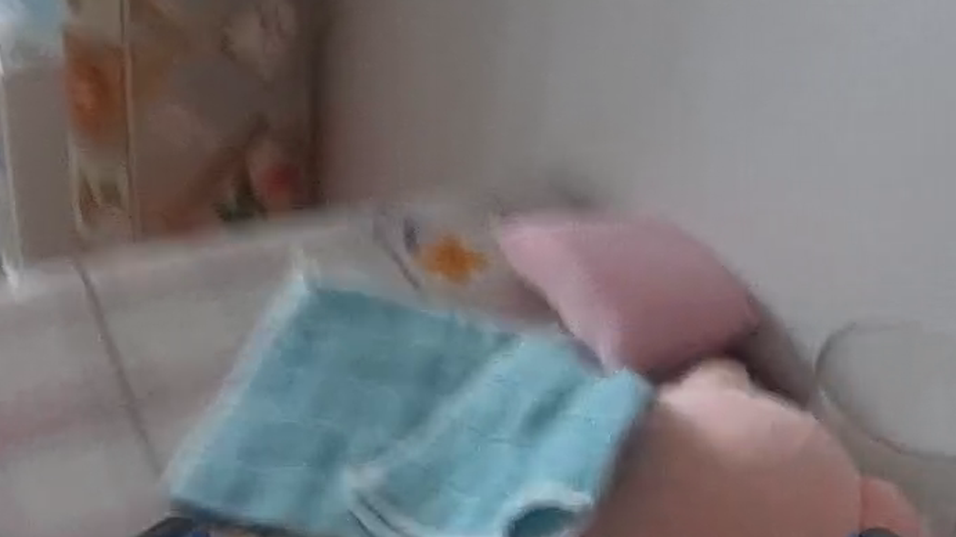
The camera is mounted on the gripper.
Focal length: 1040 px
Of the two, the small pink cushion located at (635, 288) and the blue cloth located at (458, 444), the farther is the small pink cushion.
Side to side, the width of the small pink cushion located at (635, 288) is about 9.7 cm.
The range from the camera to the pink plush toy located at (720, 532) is 29.6 cm.
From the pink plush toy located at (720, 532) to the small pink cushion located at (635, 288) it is 17.7 cm.
